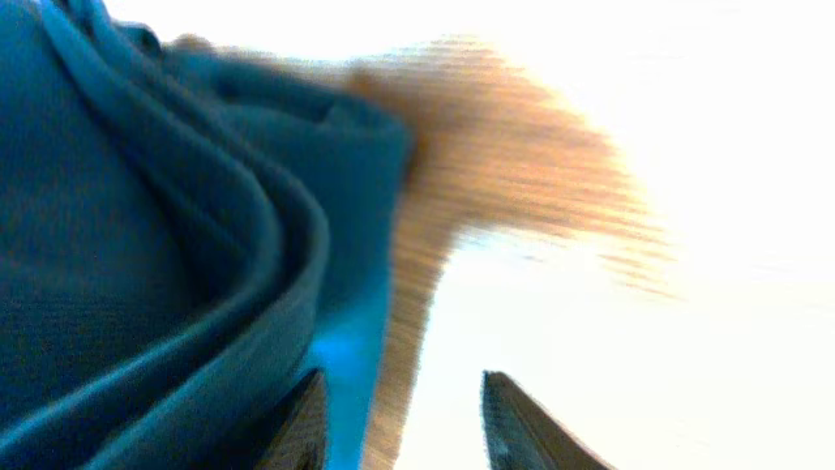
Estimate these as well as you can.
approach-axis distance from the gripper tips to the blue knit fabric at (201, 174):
1.0 in
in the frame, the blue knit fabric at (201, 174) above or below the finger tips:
above
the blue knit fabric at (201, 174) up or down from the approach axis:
up
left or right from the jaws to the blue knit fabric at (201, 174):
left
